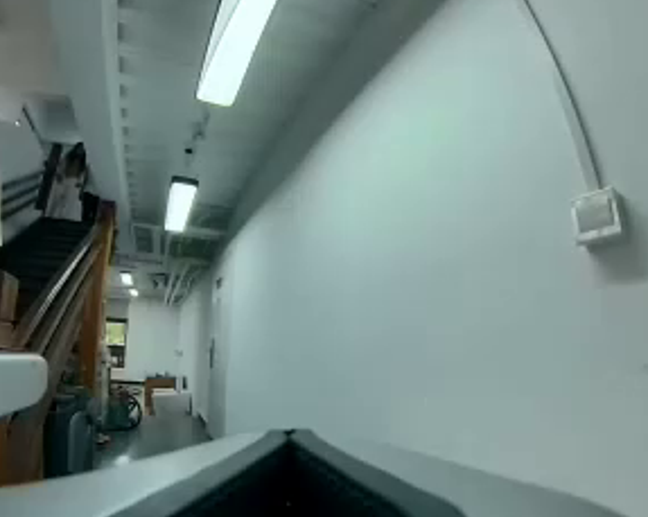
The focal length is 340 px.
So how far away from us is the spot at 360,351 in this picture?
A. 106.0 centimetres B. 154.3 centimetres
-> A.
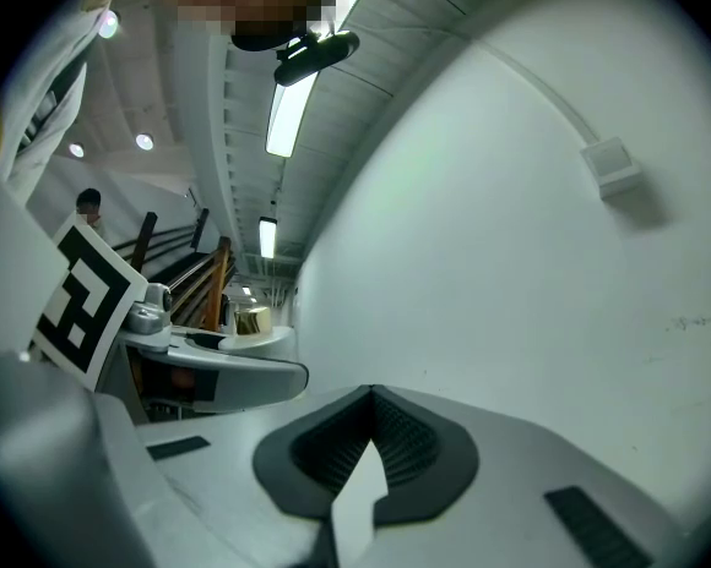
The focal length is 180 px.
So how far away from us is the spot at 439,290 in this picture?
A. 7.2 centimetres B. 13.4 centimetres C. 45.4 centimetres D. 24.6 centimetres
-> C.
